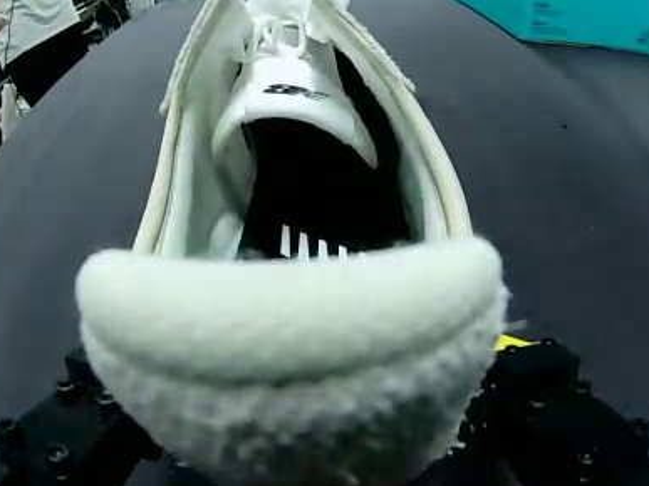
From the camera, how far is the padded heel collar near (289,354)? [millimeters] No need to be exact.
Around 42 mm.
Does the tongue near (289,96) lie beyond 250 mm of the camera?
No.
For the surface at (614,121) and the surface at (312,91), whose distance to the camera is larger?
The surface at (614,121).
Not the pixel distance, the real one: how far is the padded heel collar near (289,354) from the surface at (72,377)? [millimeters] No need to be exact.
Around 61 mm.
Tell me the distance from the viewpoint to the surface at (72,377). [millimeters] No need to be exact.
Around 63 mm.
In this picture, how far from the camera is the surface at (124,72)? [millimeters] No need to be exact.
Around 357 mm.
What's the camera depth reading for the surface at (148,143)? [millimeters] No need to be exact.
Around 241 mm.
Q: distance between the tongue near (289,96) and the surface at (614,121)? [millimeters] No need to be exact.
Around 274 mm.
